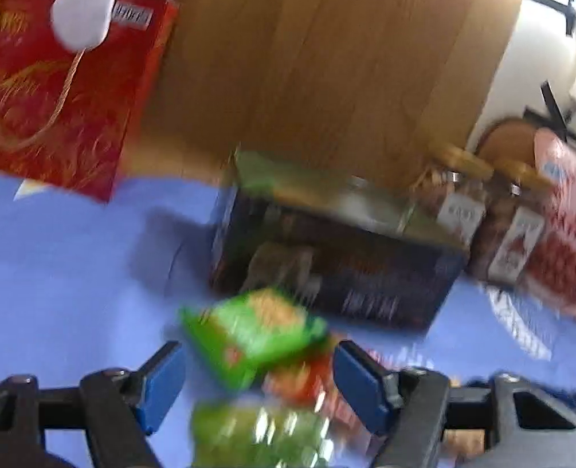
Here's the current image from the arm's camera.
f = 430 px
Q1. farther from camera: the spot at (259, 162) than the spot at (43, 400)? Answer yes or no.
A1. Yes.

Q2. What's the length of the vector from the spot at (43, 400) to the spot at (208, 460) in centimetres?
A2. 12.1 cm.

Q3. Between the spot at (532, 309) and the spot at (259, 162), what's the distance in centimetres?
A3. 41.0 cm.

